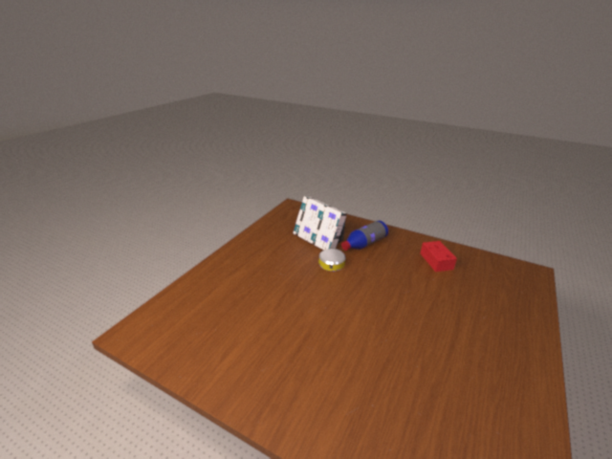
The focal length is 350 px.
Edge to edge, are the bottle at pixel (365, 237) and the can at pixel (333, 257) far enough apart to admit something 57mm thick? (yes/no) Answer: no
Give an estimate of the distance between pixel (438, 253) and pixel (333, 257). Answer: 344mm
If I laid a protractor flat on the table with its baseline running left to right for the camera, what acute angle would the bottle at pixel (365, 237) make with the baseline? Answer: 39 degrees
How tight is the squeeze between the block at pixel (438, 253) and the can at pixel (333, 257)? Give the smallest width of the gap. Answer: 277mm
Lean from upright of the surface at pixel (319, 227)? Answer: 22 degrees
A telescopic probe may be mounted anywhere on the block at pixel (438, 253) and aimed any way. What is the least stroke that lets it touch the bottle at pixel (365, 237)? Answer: 128mm
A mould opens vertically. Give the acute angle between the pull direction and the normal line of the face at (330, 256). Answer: 1 degree
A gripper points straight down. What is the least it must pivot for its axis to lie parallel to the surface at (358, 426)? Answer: 90 degrees
